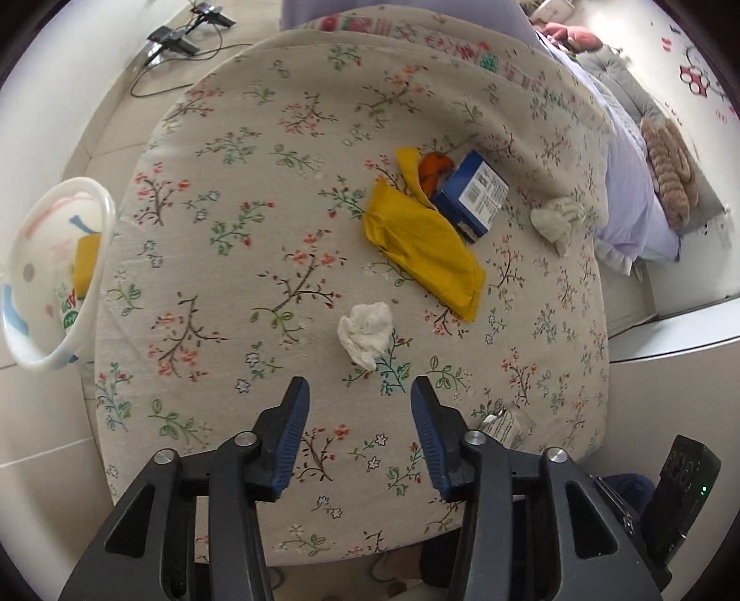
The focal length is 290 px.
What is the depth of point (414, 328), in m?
0.217
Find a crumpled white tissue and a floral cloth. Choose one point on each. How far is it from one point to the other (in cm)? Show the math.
Crumpled white tissue: pixel (366, 331), depth ≈ 18.7 cm
Floral cloth: pixel (287, 241), depth ≈ 19.8 cm
Difference across the image ≈ 8.6 cm
Depth difference = 19.8 - 18.7 = 1.1 cm
Total distance = √(difference across the image² + depth difference²) = √(8.6² + 1.1²) = 8.7 cm
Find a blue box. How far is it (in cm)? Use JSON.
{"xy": [472, 194], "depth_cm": 23.6}
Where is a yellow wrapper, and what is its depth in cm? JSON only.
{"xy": [426, 245], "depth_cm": 22.0}
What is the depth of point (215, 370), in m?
0.165
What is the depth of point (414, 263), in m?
0.217
